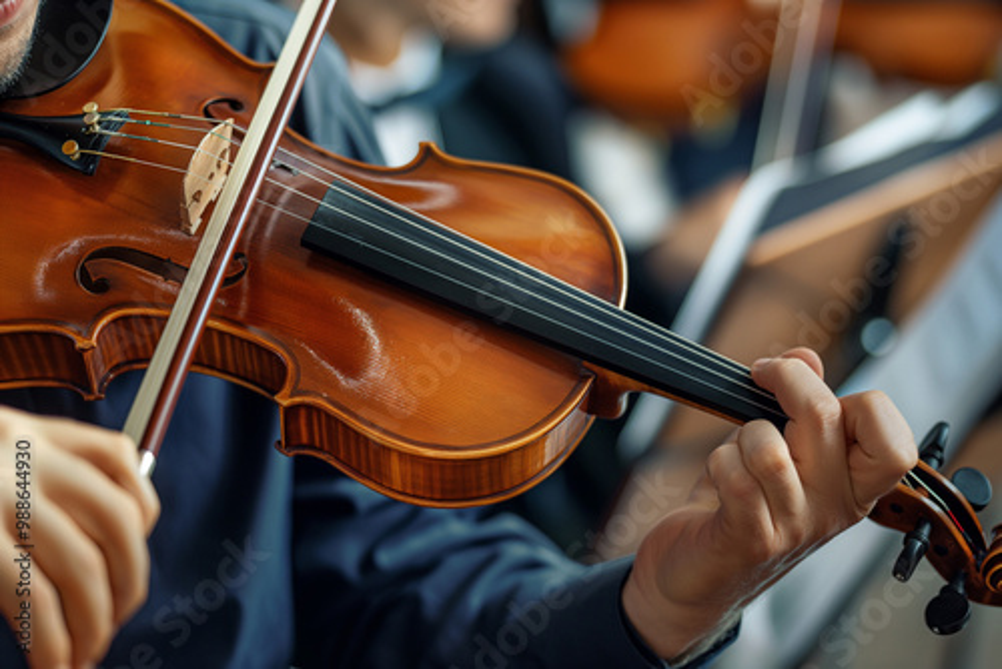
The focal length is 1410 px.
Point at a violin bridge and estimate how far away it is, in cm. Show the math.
Location: (205, 175)
Edges: (185, 231), (227, 119)
Size in the image = √((227 - 185)² + (231 - 119)²) = 120 px
Physical size ≈ 4.1 cm
Depth = focal length × physical size / size in the image = 1410 × 4.1 / 120 = 48.2 cm
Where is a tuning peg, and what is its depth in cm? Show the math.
Location: (948, 607)
Edges: (938, 633), (962, 571)
Size in the image = √((962 - 938)² + (633 - 571)²) = 66 px
Physical size ≈ 2.2 cm
Depth = focal length × physical size / size in the image = 1410 × 2.2 / 66 = 47.0 cm
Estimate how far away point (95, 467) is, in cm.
36.3
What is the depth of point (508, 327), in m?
0.478
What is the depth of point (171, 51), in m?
0.536
